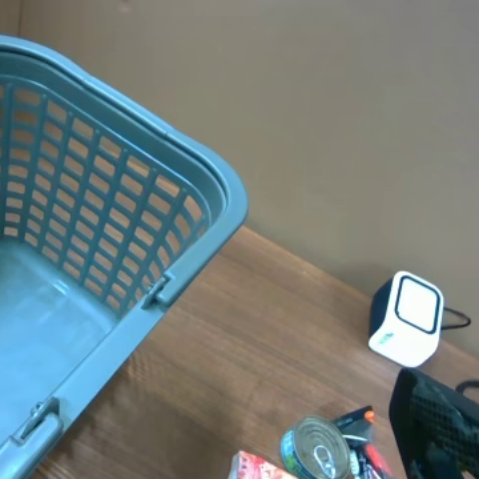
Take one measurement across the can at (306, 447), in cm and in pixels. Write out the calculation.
True size ≈ 8.1 cm
Edges: (280, 447), (347, 447)
Apparent size = 347 - 280 = 67 px
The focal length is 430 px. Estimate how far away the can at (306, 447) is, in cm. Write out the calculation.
Depth = focal length * true size / apparent size = 430 * 8.1 / 67 = 52.0 cm
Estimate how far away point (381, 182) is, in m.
0.666
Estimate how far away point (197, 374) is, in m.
0.552
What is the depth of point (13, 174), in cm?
49.0
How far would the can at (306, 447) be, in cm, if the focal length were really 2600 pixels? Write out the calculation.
Depth = focal length * true size / apparent size = 2600 * 8.1 / 67 = 314.3 cm
